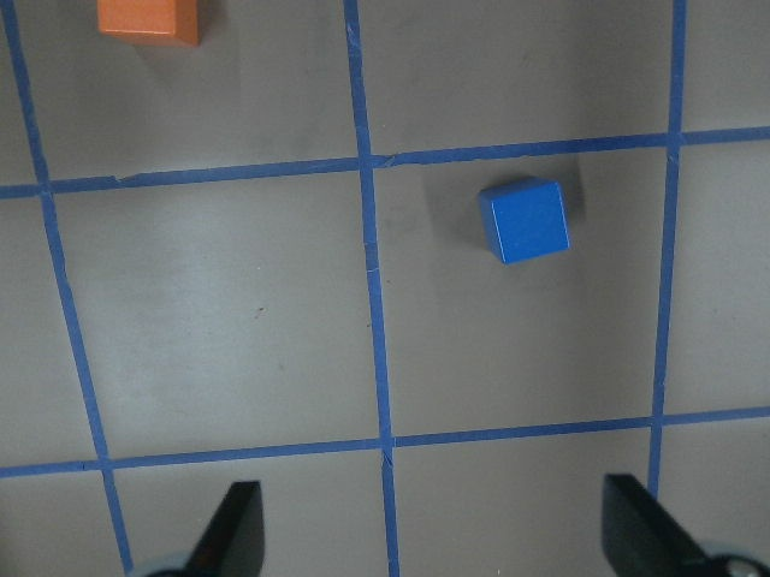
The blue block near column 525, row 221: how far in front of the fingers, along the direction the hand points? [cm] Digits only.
24.1
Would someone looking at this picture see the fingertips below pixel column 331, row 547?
no
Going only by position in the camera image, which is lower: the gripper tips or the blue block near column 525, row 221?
the gripper tips
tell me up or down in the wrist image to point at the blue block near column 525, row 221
up
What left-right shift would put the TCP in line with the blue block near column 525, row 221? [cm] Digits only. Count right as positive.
+8.3
